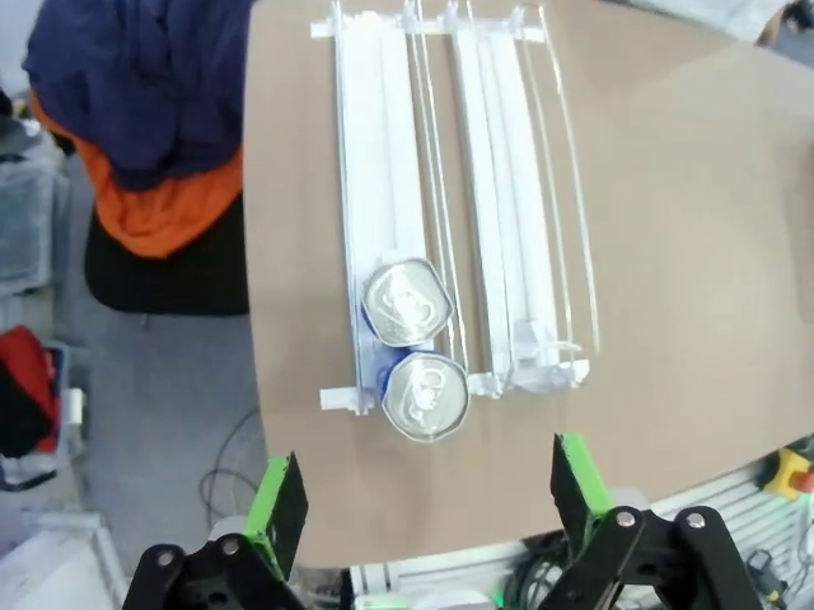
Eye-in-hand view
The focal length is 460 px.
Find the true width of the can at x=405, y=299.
0.047 m.
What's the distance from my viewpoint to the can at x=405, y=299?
0.257 m.
